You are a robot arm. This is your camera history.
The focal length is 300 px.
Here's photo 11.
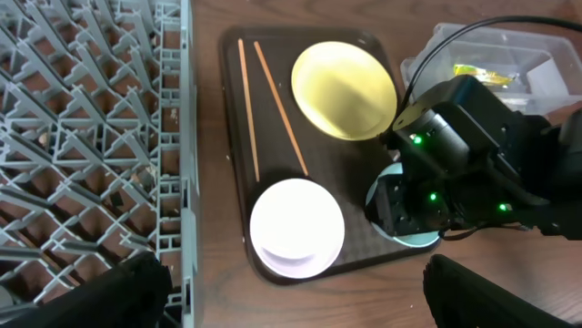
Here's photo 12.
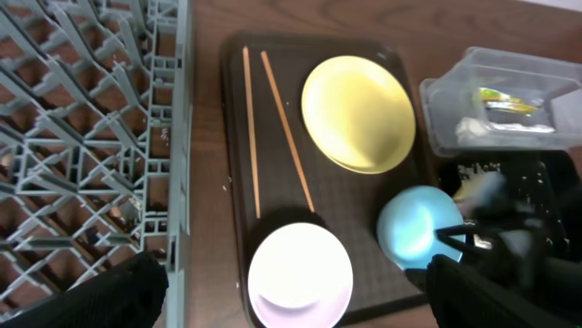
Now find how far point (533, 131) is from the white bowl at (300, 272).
0.496 m

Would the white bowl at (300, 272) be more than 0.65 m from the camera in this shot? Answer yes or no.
no

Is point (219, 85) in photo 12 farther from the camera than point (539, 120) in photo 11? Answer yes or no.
yes

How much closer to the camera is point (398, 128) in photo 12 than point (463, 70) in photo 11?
0.112 m

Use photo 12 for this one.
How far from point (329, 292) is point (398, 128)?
0.265 m

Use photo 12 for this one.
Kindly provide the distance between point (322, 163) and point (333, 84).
0.124 m

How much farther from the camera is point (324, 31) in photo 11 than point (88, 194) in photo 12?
0.222 m

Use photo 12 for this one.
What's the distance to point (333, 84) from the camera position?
0.446 m

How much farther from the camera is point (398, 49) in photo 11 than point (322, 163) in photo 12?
0.161 m

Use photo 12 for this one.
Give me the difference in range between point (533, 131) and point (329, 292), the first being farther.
0.179 m

